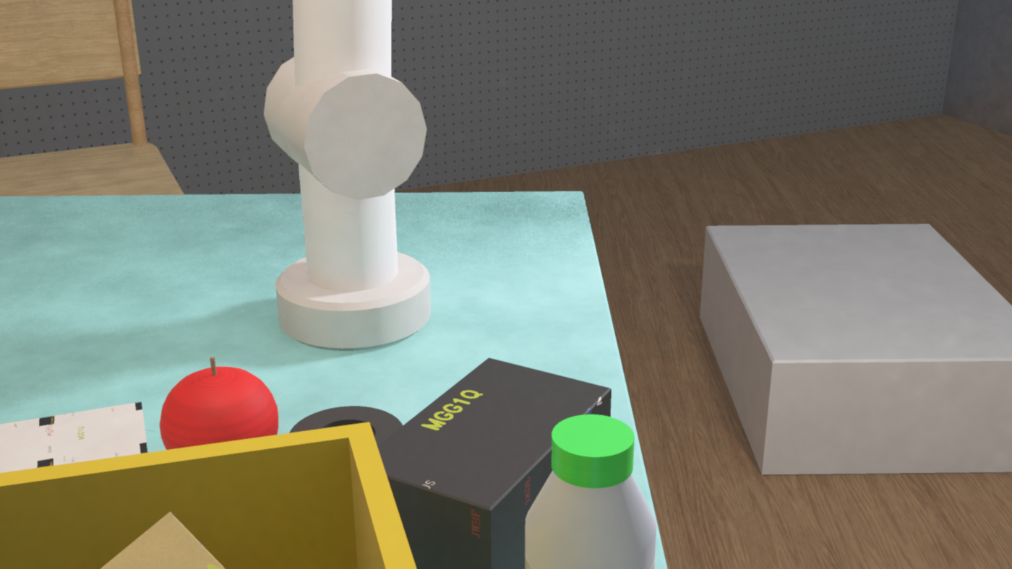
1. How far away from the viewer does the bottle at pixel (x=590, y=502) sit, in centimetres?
41.0
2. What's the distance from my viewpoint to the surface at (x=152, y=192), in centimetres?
207.8
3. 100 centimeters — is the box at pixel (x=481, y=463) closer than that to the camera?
yes
